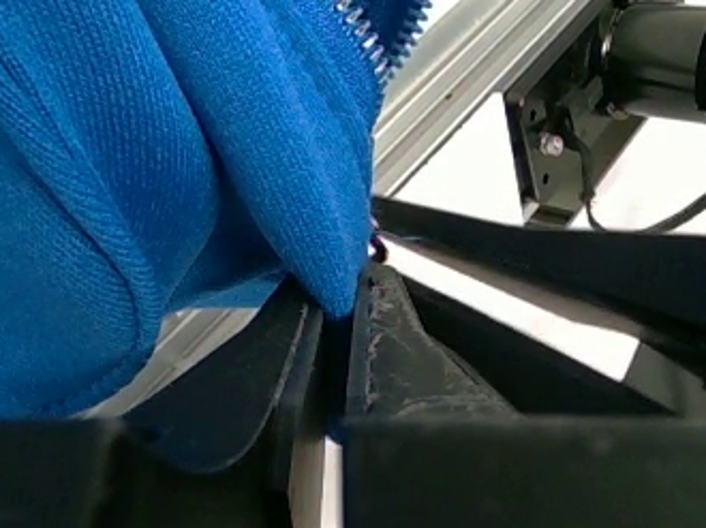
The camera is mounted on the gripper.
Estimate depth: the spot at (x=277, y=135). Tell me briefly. That's 113 millimetres.
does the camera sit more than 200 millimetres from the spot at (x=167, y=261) nope
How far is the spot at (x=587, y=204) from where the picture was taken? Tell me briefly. 488 millimetres, roughly.
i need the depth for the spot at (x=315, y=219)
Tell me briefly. The depth is 119 millimetres.
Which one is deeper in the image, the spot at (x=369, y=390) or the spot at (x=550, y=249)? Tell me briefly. The spot at (x=550, y=249), I'd say.
